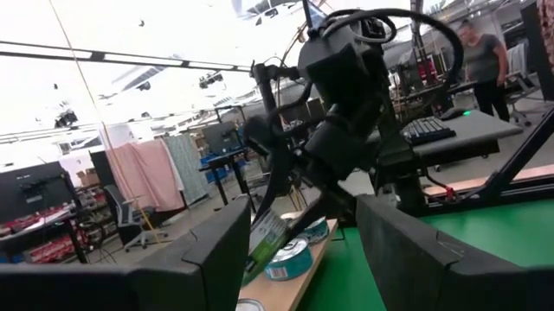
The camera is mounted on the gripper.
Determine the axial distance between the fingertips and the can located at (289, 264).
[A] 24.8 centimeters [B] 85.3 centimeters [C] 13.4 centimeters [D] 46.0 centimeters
A
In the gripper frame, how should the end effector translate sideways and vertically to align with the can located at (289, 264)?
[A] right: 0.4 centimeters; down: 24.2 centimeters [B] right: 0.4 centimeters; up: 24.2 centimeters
A
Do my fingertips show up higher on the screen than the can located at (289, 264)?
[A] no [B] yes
B
